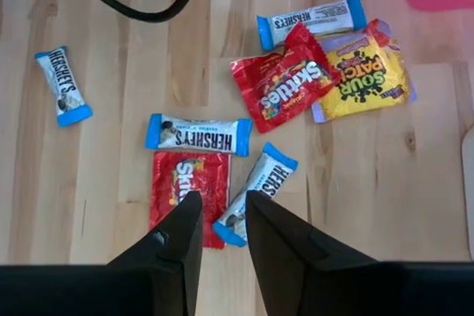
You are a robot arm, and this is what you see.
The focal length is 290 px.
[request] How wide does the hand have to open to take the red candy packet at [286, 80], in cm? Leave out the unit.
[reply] 7.6
